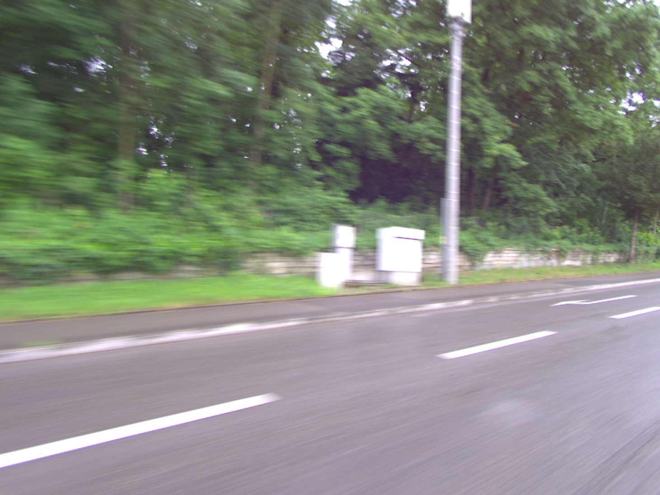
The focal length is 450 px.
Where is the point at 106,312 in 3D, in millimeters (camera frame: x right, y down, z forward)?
(-4345, 1229, 9030)

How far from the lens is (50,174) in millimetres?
12833

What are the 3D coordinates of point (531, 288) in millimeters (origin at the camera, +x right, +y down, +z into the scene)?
(6612, 1298, 14332)

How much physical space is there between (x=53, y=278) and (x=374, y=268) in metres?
9.41

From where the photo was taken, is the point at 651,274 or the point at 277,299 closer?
the point at 277,299

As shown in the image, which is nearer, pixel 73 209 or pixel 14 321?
pixel 14 321

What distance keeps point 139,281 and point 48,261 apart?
198 centimetres

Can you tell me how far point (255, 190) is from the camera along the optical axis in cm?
1631

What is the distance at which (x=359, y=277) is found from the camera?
15.2 m

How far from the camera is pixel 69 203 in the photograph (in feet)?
39.8

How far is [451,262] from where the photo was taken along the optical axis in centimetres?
1568

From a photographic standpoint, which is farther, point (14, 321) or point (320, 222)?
point (320, 222)

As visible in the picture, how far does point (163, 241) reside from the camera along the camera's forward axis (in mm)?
11419

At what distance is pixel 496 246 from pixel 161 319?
15603 mm

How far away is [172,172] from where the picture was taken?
1474 centimetres

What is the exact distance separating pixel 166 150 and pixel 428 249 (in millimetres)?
9735

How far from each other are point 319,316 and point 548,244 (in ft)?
57.2

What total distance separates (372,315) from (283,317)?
2.06 m

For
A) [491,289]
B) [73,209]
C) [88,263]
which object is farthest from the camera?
[491,289]

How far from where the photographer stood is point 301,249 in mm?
13778

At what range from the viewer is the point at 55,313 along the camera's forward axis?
858 cm

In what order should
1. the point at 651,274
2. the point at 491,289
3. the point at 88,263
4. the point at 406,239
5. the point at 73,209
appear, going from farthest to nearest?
the point at 651,274, the point at 406,239, the point at 491,289, the point at 73,209, the point at 88,263

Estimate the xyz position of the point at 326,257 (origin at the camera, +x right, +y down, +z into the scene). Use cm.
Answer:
(-8, 29, 1324)
